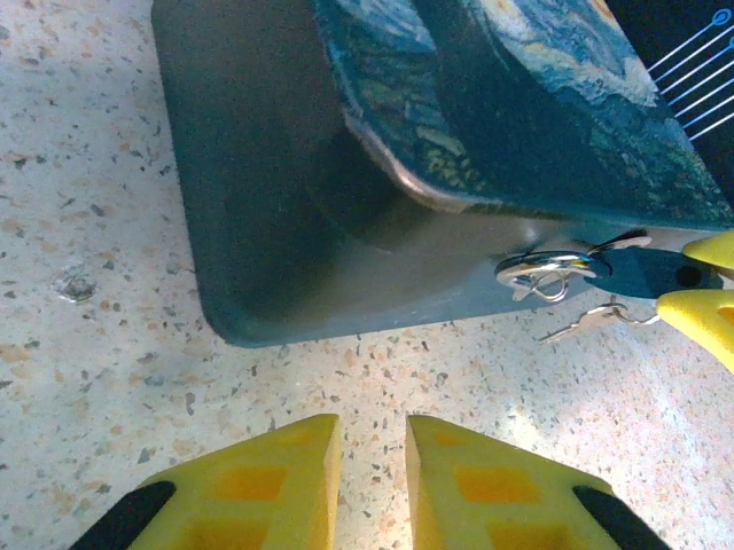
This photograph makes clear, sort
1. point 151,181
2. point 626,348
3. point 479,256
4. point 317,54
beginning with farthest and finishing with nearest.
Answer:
point 626,348
point 151,181
point 479,256
point 317,54

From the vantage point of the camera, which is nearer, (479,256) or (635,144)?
(479,256)

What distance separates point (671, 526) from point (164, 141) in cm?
24.2

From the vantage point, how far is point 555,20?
13.3cm

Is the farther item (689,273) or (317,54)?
(689,273)

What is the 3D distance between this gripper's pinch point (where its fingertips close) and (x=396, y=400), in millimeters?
42

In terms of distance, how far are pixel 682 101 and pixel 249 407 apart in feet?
2.318

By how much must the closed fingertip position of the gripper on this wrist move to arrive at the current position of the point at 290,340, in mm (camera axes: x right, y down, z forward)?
(-21, -17, 25)

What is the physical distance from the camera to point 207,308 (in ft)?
0.364

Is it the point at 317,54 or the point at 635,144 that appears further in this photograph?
the point at 635,144

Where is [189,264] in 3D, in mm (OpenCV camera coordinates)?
(-46, -3, 115)

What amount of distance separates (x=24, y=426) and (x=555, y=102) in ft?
0.420

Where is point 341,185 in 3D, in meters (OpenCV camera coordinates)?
(-0.004, -0.013, 0.063)

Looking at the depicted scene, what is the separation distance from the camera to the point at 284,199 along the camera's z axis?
0.250 feet

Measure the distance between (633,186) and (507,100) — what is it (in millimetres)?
45

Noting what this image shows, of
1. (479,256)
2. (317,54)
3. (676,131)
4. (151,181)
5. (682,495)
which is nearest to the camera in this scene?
(317,54)

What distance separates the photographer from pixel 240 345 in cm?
11.2

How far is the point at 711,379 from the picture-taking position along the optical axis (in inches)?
10.89

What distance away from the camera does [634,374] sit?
224 mm

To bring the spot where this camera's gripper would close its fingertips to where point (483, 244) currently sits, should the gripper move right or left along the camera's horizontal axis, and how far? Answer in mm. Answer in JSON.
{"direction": "right", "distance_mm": 20}

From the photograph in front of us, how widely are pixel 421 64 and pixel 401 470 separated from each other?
10.3cm

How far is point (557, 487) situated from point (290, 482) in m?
0.039

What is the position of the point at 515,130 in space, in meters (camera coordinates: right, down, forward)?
(0.027, -0.027, 0.082)

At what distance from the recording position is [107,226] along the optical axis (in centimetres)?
10.7

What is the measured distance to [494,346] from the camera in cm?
17.0

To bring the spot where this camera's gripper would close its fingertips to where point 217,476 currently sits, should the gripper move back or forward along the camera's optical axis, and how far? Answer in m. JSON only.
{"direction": "back", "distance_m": 0.026}

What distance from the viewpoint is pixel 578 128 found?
0.335 ft
